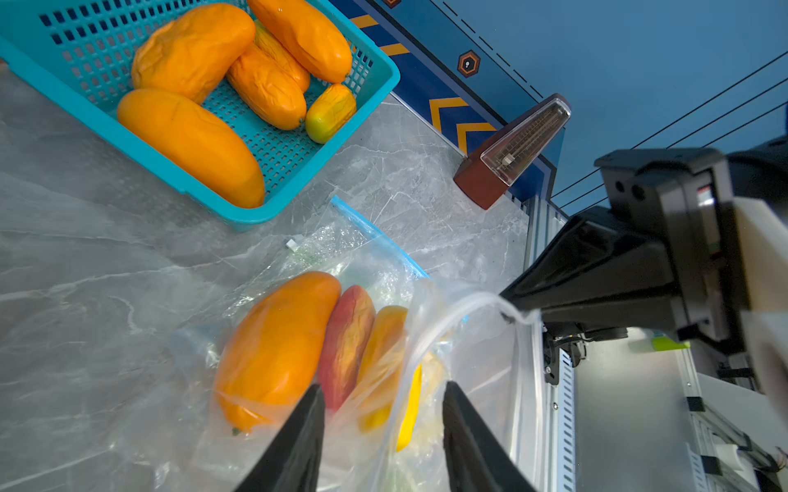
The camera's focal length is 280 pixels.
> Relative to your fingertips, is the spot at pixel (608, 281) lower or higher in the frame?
Higher.
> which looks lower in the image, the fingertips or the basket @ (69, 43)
The fingertips.
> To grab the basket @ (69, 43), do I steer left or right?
Left.
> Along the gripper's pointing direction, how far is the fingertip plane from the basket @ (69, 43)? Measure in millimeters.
245 mm.
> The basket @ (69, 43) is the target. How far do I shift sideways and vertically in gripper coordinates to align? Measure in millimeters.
Left 294 mm, then up 126 mm.
